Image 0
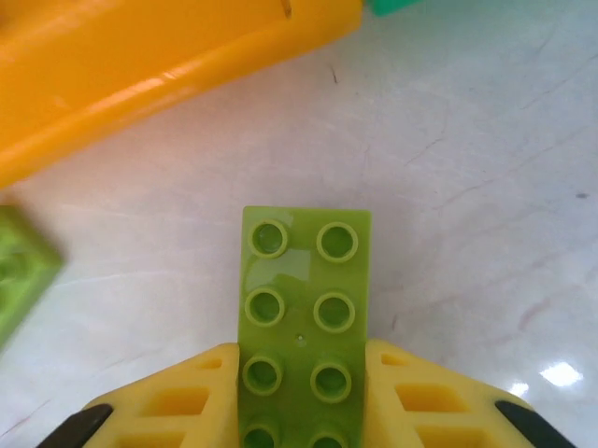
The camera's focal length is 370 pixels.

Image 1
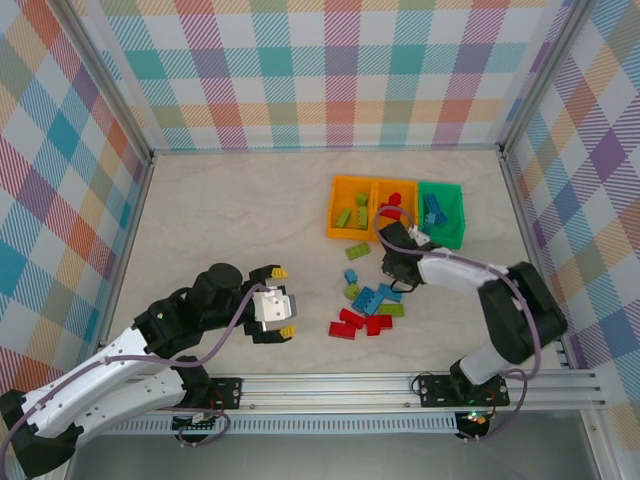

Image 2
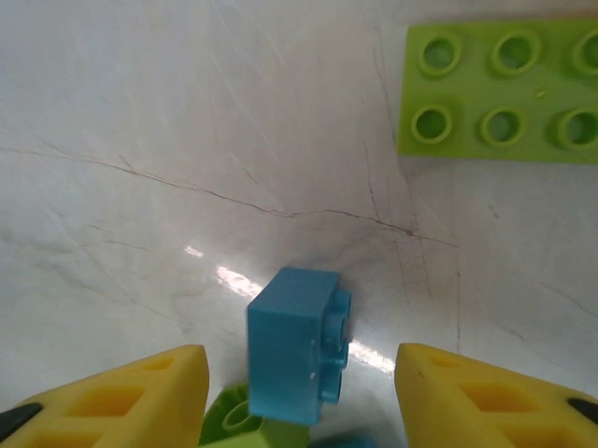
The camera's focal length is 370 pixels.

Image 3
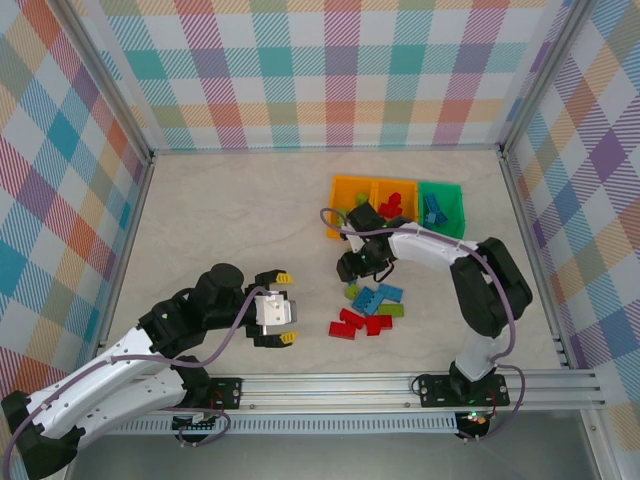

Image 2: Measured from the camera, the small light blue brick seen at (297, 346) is 91 mm away.
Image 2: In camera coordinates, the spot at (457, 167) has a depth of 102 mm.
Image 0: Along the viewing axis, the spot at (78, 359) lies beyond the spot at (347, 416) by 43 mm.
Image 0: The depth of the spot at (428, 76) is 106 mm.
